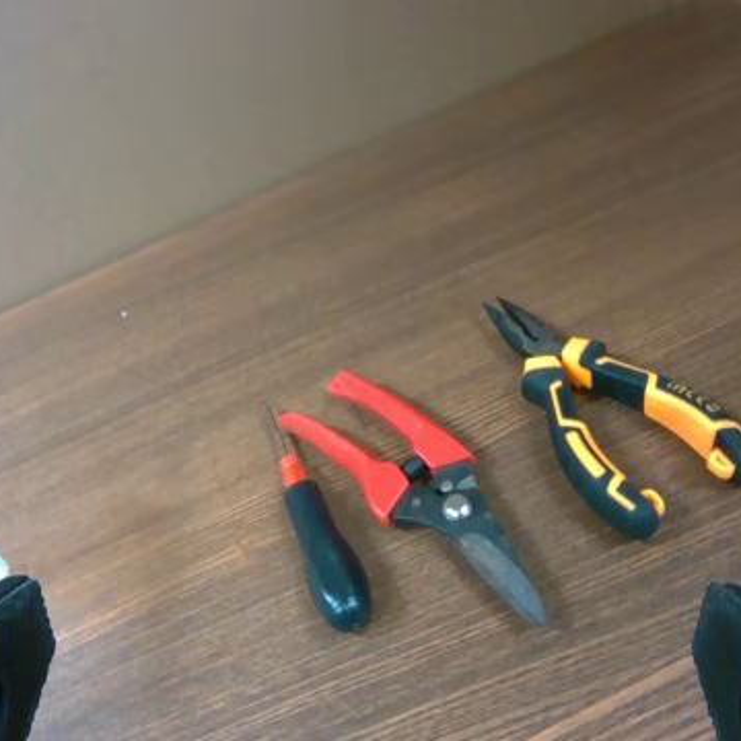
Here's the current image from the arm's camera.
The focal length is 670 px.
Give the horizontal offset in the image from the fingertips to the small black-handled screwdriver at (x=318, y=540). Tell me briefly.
For the small black-handled screwdriver at (x=318, y=540): 0.024 m left.
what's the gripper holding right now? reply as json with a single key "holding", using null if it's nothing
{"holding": null}
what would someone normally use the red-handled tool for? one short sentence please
it's normally used for cutting or trimming things like small branches and stems.
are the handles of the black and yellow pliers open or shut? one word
open
